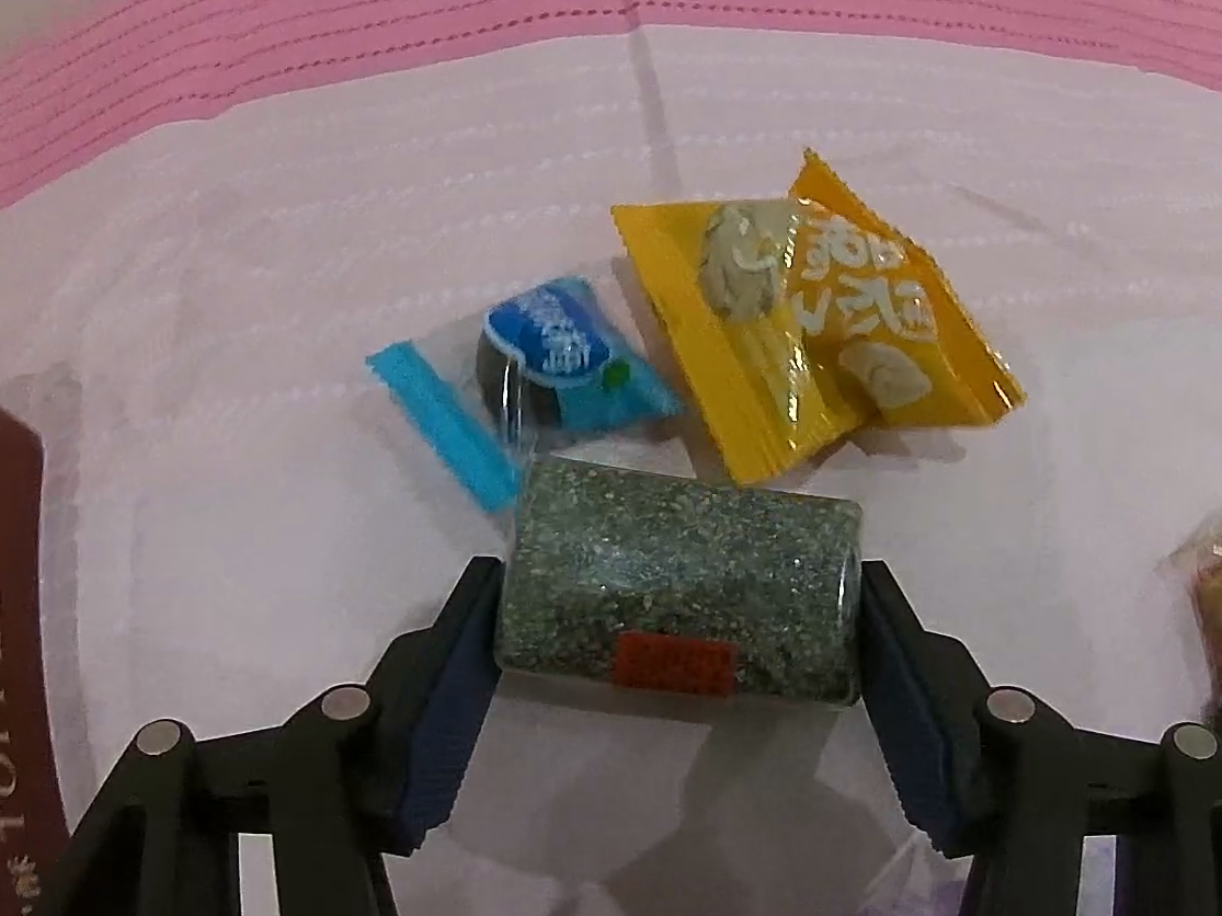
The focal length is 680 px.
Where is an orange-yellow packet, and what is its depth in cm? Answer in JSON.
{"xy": [810, 323], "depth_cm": 12.4}
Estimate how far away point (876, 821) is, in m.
0.107
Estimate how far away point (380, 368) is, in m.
0.131
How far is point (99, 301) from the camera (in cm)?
14.2
